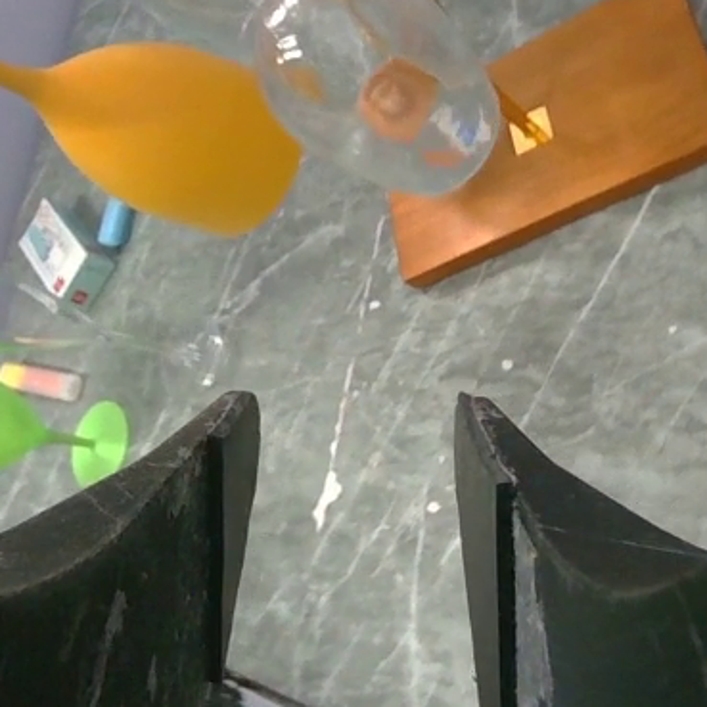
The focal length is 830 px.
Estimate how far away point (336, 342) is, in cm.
57.2
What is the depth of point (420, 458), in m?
0.51
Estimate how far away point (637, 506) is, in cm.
42.1
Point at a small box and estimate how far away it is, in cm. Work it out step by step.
Location: (73, 265)
Edge pixels: (44, 283), (83, 230)
Size in the image = √((83 - 44)² + (283 - 230)²) = 66 px
Actual size ≈ 6.2 cm
Distance from the camera = focal length · actual size / size in the image = 830 · 6.2 / 66 = 78.0 cm
